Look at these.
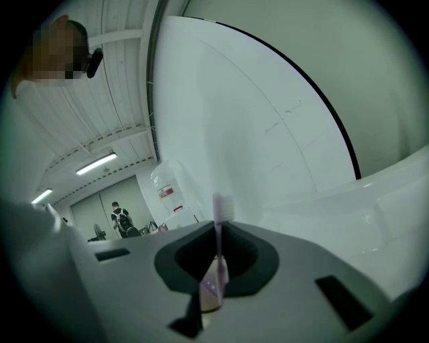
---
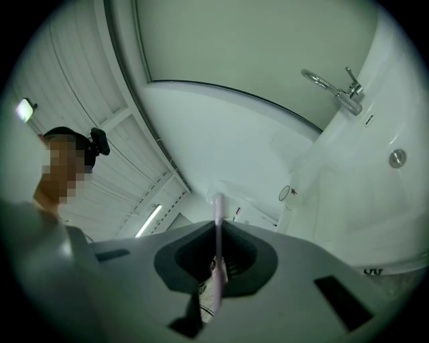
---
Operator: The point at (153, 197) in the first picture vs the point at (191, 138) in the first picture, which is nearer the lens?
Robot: the point at (191, 138) in the first picture
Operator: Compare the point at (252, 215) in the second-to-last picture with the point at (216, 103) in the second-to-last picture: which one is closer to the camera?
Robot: the point at (216, 103) in the second-to-last picture
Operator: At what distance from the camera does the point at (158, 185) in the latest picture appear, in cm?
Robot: 249.4 cm
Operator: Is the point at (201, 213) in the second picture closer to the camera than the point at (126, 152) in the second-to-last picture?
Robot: no
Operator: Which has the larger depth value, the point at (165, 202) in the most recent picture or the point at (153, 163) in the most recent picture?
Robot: the point at (165, 202) in the most recent picture
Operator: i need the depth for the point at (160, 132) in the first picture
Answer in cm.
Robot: 158.4 cm
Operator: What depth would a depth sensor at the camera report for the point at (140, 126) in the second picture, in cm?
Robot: 127.2 cm
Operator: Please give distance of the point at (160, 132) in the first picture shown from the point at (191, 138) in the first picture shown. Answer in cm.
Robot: 135.0 cm
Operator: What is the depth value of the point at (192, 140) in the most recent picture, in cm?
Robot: 112.3 cm
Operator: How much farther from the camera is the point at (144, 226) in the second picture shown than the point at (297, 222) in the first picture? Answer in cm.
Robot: 201.1 cm
